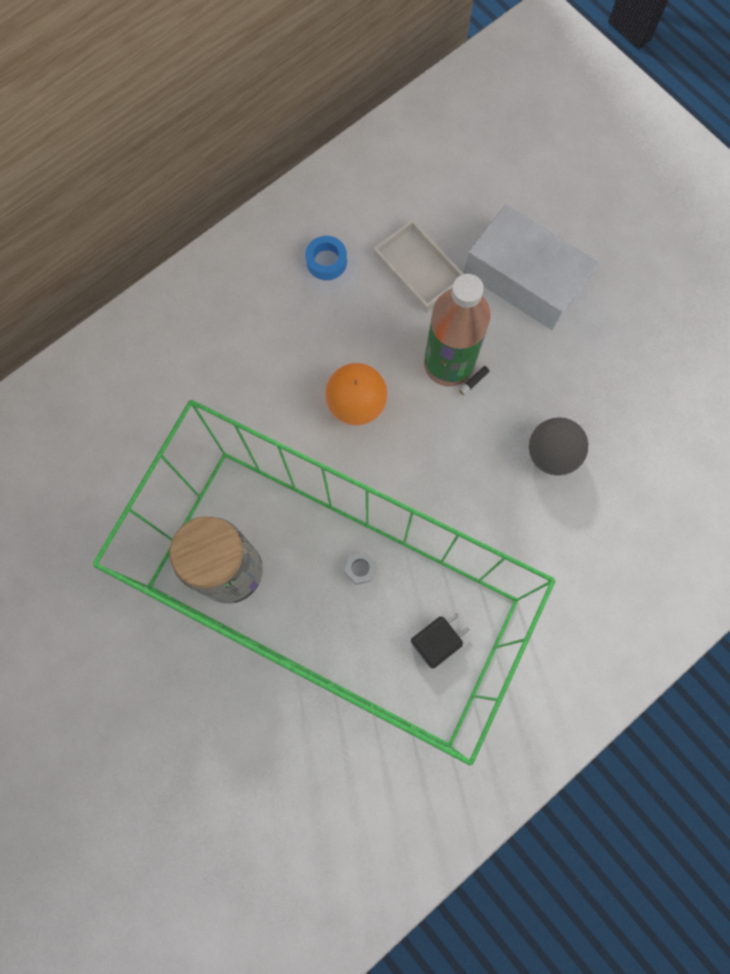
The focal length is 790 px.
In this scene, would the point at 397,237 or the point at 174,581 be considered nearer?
the point at 174,581

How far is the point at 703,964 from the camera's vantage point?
145.5 centimetres

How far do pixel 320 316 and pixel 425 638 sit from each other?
0.413 m

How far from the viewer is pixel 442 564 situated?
89.7 cm

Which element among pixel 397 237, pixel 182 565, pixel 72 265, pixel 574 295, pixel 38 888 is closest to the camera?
pixel 182 565

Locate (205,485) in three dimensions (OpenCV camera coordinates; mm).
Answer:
(-186, -2, 920)

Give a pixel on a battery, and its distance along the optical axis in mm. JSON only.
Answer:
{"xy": [473, 380], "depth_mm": 944}

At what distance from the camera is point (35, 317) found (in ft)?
3.717

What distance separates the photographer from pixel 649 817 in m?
1.516

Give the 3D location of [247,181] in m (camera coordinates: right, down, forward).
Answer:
(-0.182, -0.475, 1.224)

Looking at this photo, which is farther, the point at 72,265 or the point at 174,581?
the point at 72,265

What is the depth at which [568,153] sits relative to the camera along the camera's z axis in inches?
40.51

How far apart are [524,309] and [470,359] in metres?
0.140

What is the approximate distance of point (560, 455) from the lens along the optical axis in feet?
2.851

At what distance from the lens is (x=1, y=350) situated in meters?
1.139

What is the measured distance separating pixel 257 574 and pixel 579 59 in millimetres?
812

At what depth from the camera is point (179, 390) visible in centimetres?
95.4

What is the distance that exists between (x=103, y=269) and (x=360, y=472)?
1.747ft
